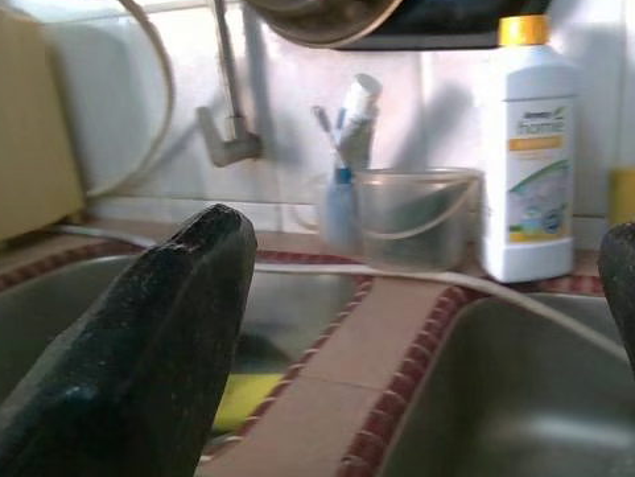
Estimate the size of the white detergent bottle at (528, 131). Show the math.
Actual span ≈ 22.0 cm
Opposite edges: (525, 281), (531, 17)
Span in pixels = √((531 - 525)² + (281 - 17)²) = 264 px
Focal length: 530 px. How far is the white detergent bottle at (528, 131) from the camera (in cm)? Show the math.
Distance = focal length × actual span / span in pixels = 530 × 22.0 / 264 = 44.2 cm
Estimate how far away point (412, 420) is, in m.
0.332
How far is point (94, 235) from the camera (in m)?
0.679
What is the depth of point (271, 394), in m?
0.342
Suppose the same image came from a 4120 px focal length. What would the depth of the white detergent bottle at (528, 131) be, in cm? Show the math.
Distance = focal length × actual span / span in pixels = 4120 × 22.0 / 264 = 343.3 cm
